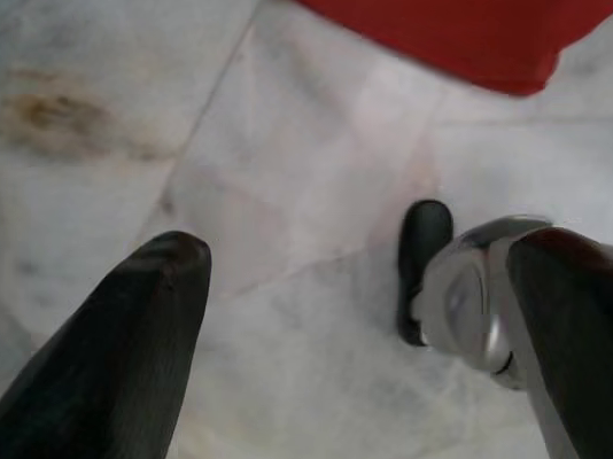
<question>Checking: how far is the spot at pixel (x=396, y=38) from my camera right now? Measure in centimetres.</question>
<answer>55.5 centimetres.</answer>
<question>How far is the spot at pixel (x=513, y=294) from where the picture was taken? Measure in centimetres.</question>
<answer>10.1 centimetres.</answer>
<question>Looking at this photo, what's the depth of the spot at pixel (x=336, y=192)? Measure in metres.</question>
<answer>0.608 metres.</answer>
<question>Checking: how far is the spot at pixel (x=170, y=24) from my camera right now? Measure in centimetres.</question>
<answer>61.2 centimetres.</answer>
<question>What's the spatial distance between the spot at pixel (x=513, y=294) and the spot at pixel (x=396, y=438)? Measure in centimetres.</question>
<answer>60.4 centimetres.</answer>
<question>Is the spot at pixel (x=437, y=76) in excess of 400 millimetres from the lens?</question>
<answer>Yes.</answer>
